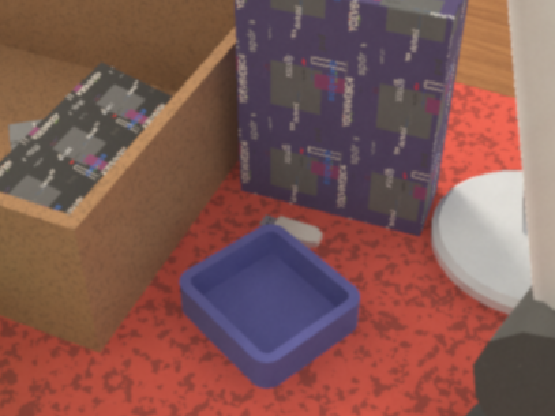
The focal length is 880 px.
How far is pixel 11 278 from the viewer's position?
59.7 centimetres

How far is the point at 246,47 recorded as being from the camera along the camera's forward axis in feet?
2.075

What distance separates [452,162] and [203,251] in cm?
23.5

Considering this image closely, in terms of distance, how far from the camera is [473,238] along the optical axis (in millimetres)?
670

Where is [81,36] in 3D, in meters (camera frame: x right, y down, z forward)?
(-0.188, -0.165, 0.836)

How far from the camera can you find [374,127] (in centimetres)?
63.9

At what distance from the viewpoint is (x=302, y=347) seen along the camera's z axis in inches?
23.11

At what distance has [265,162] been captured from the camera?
0.702 metres

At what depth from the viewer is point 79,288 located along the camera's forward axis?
22.45 inches

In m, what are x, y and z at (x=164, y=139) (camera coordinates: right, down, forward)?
(-0.079, -0.048, 0.612)

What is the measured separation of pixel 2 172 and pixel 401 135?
0.290m

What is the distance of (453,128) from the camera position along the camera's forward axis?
796mm
